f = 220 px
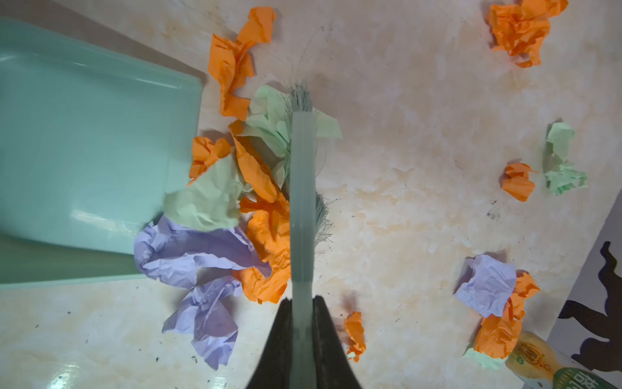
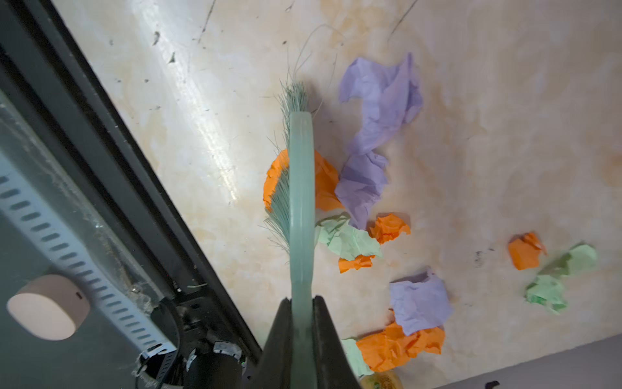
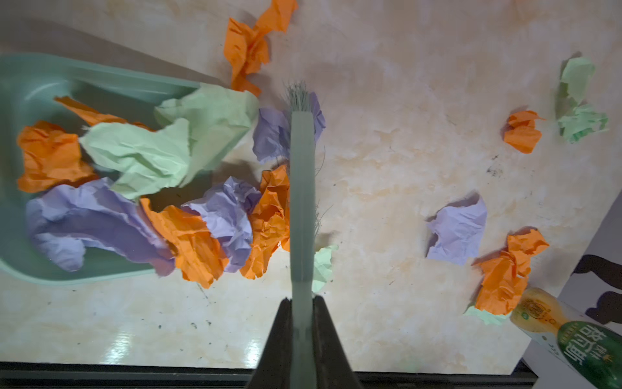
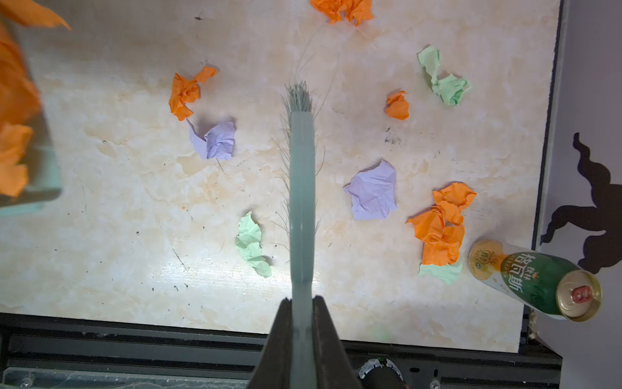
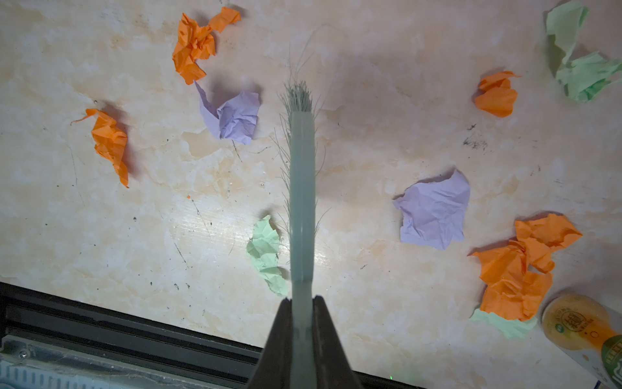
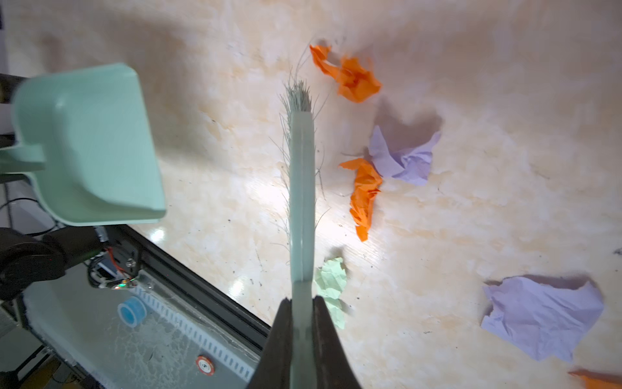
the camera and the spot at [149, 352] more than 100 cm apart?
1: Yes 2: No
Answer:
2
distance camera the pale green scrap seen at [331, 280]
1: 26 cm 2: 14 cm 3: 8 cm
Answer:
1
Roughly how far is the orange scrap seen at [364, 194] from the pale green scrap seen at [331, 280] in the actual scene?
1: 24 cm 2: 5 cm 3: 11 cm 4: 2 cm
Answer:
3
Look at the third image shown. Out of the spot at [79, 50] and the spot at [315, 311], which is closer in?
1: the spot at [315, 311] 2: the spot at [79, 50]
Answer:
1
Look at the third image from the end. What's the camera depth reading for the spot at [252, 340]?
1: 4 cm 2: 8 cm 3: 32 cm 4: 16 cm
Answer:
3
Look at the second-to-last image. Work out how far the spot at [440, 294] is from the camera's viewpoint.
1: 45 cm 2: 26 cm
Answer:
2
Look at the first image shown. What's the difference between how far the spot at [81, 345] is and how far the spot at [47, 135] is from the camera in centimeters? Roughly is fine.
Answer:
3 cm
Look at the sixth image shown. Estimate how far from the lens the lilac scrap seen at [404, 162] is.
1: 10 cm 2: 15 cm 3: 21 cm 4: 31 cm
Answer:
3
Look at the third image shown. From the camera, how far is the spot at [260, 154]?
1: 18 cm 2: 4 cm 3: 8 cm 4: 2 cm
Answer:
1
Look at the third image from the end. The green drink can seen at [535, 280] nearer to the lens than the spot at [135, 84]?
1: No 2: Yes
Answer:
2
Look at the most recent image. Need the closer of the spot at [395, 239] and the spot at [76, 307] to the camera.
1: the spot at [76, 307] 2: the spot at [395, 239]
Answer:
2
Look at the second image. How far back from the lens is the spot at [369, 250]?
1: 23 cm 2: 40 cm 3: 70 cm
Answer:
1
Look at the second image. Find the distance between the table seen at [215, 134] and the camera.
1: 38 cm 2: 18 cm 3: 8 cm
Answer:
2
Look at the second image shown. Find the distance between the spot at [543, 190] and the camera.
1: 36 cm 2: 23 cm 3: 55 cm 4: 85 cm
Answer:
2
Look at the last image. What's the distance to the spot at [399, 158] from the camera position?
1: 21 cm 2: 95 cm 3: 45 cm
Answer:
1
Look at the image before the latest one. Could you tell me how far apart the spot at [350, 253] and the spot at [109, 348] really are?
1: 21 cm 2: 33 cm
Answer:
2
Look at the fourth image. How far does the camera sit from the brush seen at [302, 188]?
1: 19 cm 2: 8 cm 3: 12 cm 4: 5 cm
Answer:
2
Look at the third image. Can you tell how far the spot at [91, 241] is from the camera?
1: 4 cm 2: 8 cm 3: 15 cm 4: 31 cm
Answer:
3
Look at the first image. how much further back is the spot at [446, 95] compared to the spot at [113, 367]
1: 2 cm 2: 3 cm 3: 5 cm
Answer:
3
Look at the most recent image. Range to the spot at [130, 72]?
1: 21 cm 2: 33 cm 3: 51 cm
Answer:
1
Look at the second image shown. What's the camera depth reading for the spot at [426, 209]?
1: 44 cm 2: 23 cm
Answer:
2
